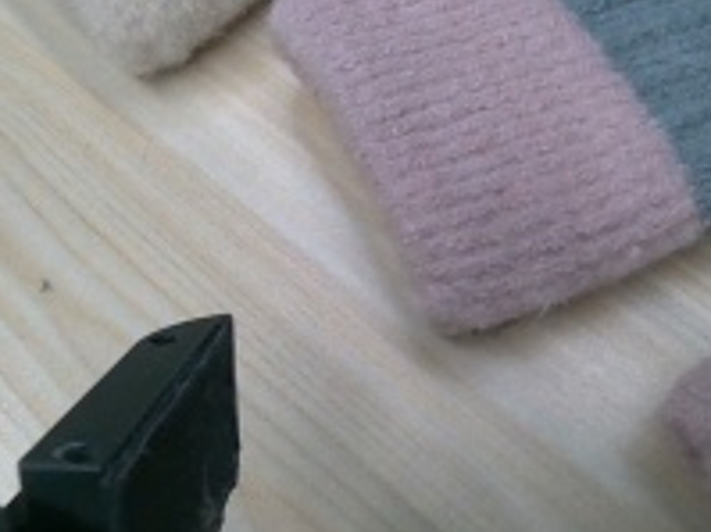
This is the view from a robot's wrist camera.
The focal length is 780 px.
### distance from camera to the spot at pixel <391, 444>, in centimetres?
13.0 centimetres

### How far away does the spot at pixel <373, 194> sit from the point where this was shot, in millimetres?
137 millimetres

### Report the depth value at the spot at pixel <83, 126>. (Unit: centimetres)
17.0 centimetres

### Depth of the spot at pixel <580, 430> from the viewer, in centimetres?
12.7 centimetres

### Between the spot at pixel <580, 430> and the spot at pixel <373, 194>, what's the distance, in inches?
2.1 inches

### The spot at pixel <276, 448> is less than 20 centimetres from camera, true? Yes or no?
yes

